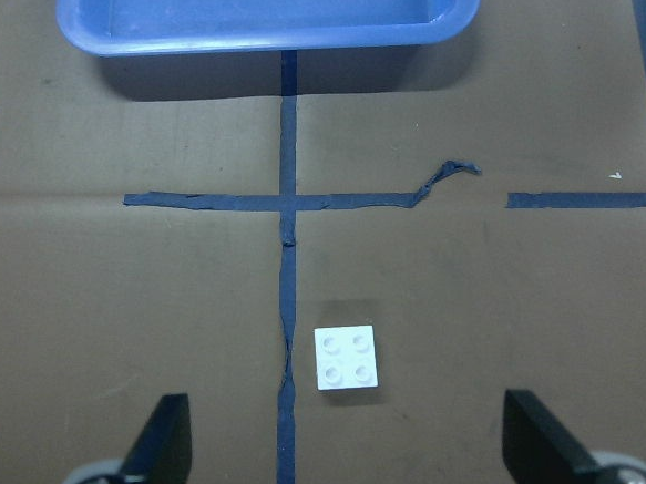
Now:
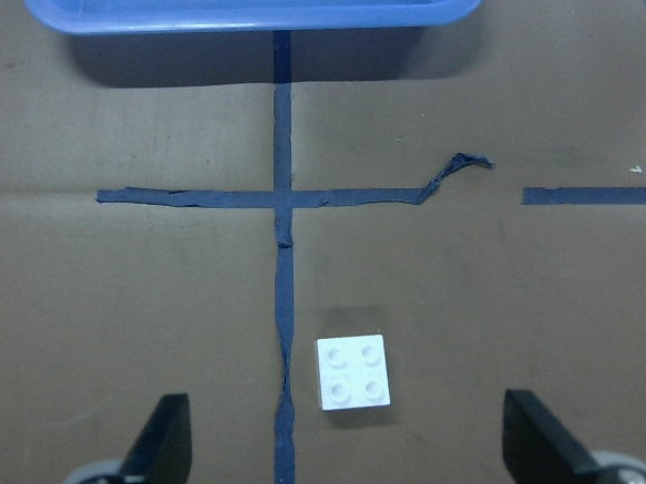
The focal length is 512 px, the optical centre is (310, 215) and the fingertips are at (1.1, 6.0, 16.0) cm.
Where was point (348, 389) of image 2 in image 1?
[340, 372]
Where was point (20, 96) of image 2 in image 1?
[56, 109]
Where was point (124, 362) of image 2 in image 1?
[148, 345]
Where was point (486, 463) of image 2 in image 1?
[466, 439]
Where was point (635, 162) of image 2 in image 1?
[615, 169]
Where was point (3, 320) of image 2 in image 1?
[44, 309]
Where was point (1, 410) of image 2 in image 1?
[45, 385]
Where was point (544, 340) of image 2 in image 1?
[522, 332]
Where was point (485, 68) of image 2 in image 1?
[477, 80]
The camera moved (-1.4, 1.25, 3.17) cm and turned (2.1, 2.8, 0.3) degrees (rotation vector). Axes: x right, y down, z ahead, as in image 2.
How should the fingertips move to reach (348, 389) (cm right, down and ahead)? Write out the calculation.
Match in image 1: (340, 372)
Lens distortion: small
With the camera's turn undone = (340, 372) rotated by (-2.1, -2.8, -0.3) degrees = (316, 392)
Parallax in x = 316 - 348 = -32 px
Pixels from centre = 316 - 310 = 6 px
Depth = (focal length * move right - pixels from centre * move ahead) / parallax = (512 * (-1.4) - 6 * 3.17) / (-32) = (-716.8 - 19.02) / (-32) = -735.82 / (-32) = 23.0 cm
Right of the camera = (x - centre x) * depth / focal length = (348 - 310) * 23.0 / 512 = 1.7 cm
Down from the camera = (y - centre y) * depth / focal length = (389 - 215) * 23.0 / 512 = 7.8 cm
Offset = (right, down, depth) - fingertips = (1.7, 7.8, 23.0) - (1.1, 6.0, 16.0) = (0.6, 1.8, 7.0) cm
If I closed now, would that point be between the fingertips? no
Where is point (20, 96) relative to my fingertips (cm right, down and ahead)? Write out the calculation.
Match in image 1: (56, 109)
Lens distortion: small
With the camera's turn undone = (56, 109) rotated by (-2.1, -2.8, -0.3) degrees = (25, 127)
Parallax in y = 127 - 96 = 31 px
Pixels from centre = 127 - 215 = -88 px
Depth = (focal length * move down - pixels from centre * move ahead) / parallax = (512 * 1.25 - (-88) * 3.17) / 31 = (640 - (-278.96)) / 31 = 918.96 / 31 = 29.6 cm
Right of the camera = (x - centre x) * depth / focal length = (20 - 310) * 29.6 / 512 = -16.8 cm
Down from the camera = (y - centre y) * depth / focal length = (96 - 215) * 29.6 / 512 = -6.9 cm
Offset = (right, down, depth) - fingertips = (-16.8, -6.9, 29.6) - (1.1, 6.0, 16.0) = (-17.9, -12.9, 13.6) cm
If I closed now, would that point be between the fingertips? no
